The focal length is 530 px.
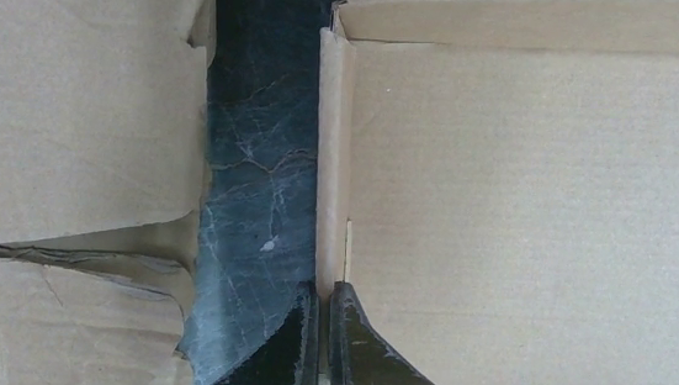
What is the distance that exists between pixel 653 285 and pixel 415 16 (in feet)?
0.49

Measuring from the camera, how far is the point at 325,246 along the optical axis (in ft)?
0.45

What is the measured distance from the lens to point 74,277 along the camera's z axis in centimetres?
14.2

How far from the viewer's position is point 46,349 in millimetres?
144

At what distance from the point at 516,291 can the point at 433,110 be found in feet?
0.25

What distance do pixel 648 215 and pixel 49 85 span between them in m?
0.20

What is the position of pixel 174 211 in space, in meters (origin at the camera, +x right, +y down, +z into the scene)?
(-0.046, 0.005, 0.147)

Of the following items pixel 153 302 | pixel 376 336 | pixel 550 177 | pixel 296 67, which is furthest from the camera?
pixel 550 177

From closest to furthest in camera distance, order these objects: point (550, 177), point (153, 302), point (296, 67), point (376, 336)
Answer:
point (376, 336), point (153, 302), point (296, 67), point (550, 177)

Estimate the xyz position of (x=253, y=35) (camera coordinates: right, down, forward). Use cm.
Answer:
(-2.6, -4.7, 16.3)

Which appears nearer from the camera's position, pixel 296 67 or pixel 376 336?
pixel 376 336

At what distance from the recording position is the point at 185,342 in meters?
0.18

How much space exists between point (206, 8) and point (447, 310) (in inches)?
5.21

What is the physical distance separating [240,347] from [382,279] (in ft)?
0.18

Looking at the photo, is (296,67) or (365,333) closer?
(365,333)

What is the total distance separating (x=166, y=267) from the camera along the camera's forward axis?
155 mm

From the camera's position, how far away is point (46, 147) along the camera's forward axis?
13.6cm

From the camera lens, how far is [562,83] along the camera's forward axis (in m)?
0.18

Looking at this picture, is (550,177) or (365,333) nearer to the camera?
(365,333)

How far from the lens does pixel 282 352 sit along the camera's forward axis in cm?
9.3

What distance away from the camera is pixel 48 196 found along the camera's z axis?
139 millimetres

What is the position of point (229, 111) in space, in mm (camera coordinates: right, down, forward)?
(-34, -25, 165)

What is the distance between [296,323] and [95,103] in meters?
0.08
